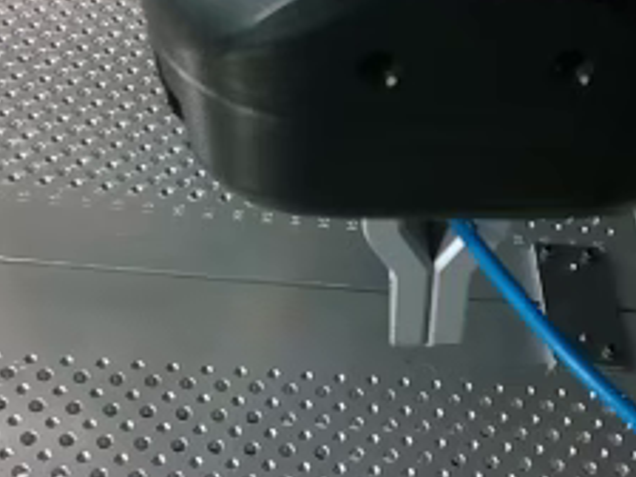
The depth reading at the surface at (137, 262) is 56.0 centimetres.
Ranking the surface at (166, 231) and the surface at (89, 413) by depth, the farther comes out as the surface at (166, 231).
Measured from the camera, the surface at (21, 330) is 51.9 centimetres away.
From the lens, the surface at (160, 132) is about 63.8 centimetres away.
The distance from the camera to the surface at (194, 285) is 55.4 centimetres.
